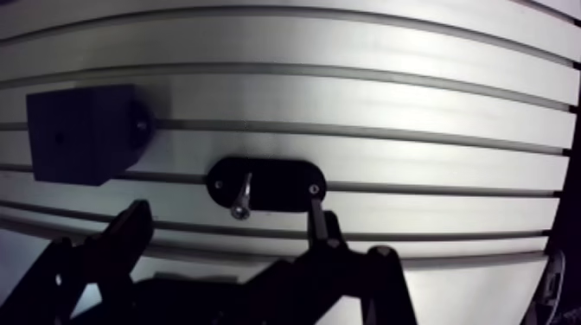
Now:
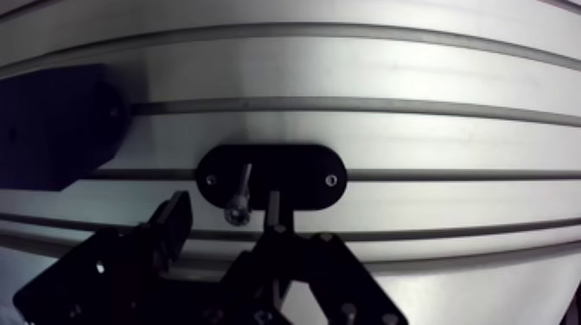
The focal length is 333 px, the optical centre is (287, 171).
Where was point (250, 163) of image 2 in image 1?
[250, 173]
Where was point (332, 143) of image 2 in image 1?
[316, 160]
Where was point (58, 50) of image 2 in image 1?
[92, 68]
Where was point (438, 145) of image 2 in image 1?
[402, 165]
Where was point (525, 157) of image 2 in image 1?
[479, 177]
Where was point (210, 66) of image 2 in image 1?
[222, 95]
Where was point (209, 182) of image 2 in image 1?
[217, 186]
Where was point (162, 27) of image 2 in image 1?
[184, 59]
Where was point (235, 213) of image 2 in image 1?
[239, 210]
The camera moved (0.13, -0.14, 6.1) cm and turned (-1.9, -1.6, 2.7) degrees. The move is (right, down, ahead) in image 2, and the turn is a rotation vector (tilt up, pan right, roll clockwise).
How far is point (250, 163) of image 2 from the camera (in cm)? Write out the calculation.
Match in image 1: (250, 173)
Lens distortion: small
Corrected for the turn = (250, 173) rotated by (1.9, 1.6, -2.7) degrees = (259, 163)
Shift in x = 259 − 250 = 9 px, too small to triangulate
Estimated depth ≈ 22.1 cm
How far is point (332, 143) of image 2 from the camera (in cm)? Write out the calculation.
Match in image 1: (316, 160)
Lens distortion: small
Corrected for the turn = (316, 160) rotated by (1.9, 1.6, -2.7) degrees = (325, 147)
Shift in x = 325 − 332 = -7 px, too small to triangulate
Estimated depth ≈ 22.4 cm
